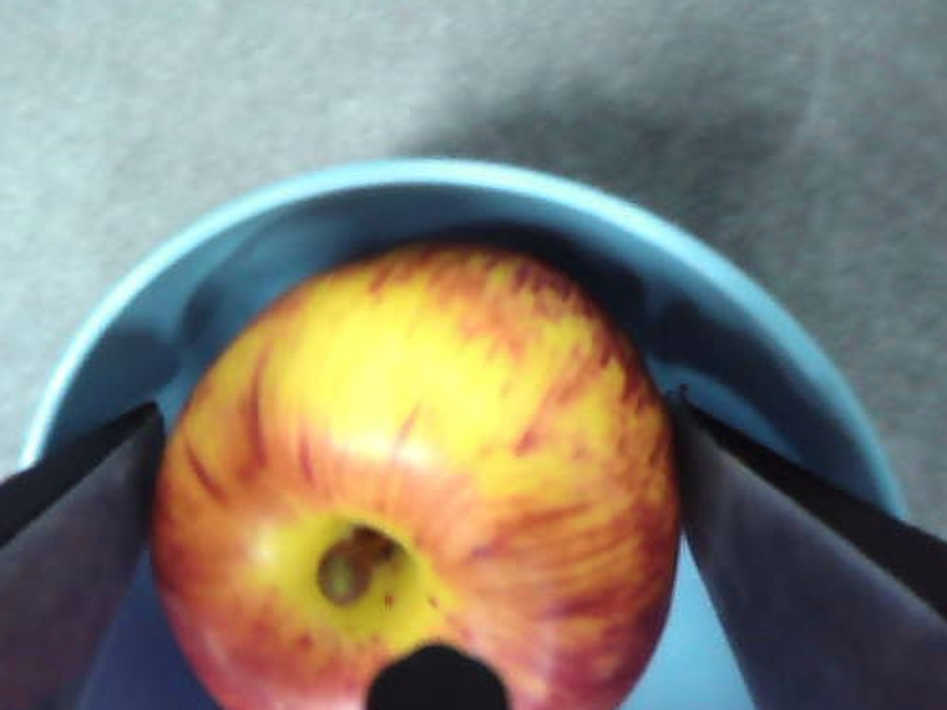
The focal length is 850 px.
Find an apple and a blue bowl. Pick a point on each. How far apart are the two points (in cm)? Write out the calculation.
Apple: pixel (420, 460), depth ≈ 9.7 cm
Blue bowl: pixel (710, 333), depth ≈ 11.9 cm
Offset in the image plane ≈ 4.2 cm
Depth offset = 11.9 - 9.7 = 2.2 cm
Distance = √(offset in the image plane² + depth offset²) = √(4.2² + 2.2²) = 4.7 cm
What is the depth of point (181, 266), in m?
0.119
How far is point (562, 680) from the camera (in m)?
0.098
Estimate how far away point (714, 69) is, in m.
0.151
